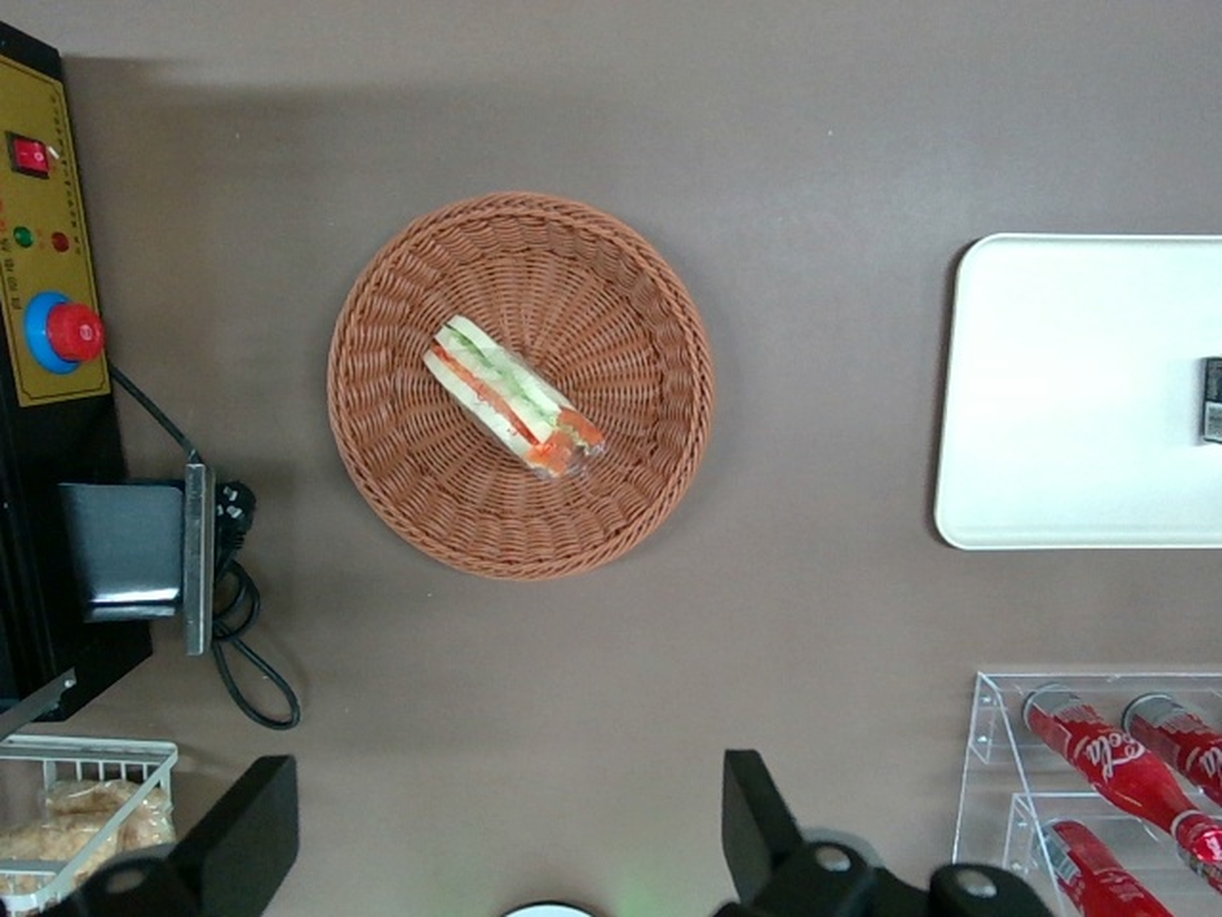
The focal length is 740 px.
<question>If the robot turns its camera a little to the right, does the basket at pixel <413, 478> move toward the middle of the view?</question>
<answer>no</answer>
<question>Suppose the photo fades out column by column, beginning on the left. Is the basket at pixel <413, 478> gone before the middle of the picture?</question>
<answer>yes</answer>
